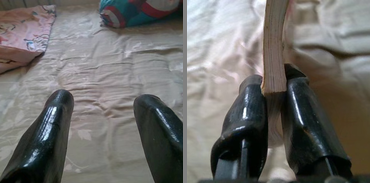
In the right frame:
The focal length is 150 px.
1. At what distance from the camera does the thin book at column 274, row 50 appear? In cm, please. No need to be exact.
Around 7 centimeters
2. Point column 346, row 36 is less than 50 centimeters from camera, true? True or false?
True
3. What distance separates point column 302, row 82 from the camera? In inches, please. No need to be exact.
Around 3 inches
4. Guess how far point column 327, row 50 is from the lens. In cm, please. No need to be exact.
Around 26 centimeters
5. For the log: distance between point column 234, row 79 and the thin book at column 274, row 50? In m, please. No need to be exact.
Around 0.25 meters
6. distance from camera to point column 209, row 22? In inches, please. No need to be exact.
Around 18 inches
